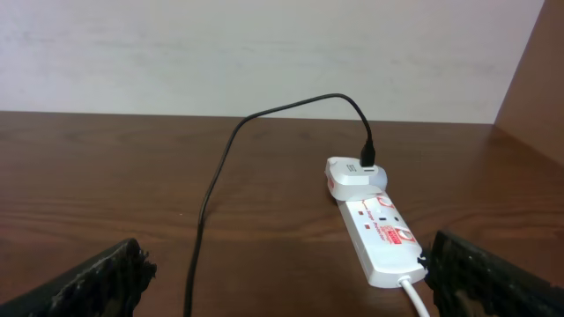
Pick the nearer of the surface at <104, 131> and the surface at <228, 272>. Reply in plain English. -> The closer one is the surface at <228, 272>.
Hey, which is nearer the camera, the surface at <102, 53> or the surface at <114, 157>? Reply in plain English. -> Pretty sure it's the surface at <114, 157>.
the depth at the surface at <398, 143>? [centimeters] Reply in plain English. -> Its depth is about 54.3 cm.
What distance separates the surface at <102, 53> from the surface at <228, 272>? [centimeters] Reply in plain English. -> roughly 49.1 cm
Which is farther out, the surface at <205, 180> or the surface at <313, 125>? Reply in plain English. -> The surface at <313, 125> is farther.
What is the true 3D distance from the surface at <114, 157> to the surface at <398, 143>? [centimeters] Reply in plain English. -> I'd say 49.8 cm.
